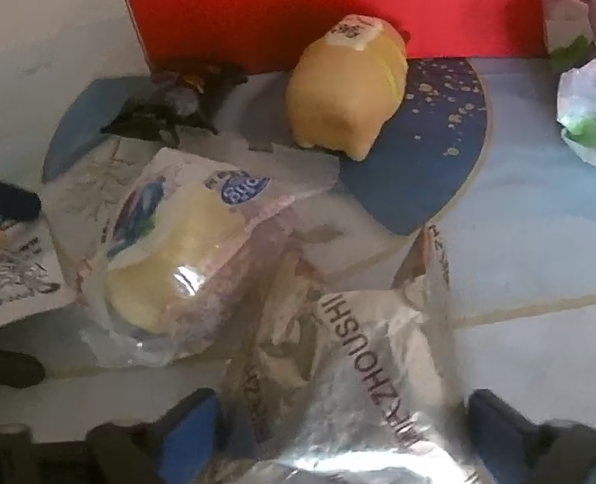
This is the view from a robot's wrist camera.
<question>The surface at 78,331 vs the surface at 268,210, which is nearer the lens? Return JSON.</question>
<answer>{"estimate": "surface at 268,210"}</answer>
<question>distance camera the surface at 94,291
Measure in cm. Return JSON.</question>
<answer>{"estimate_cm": 17.5}</answer>
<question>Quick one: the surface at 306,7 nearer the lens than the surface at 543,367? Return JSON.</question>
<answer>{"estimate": false}</answer>
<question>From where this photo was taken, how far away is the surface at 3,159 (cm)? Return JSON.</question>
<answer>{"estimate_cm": 28.7}</answer>
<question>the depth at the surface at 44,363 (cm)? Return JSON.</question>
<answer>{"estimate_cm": 19.6}</answer>
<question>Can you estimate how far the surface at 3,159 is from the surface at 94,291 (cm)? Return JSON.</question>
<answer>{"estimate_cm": 17.3}</answer>
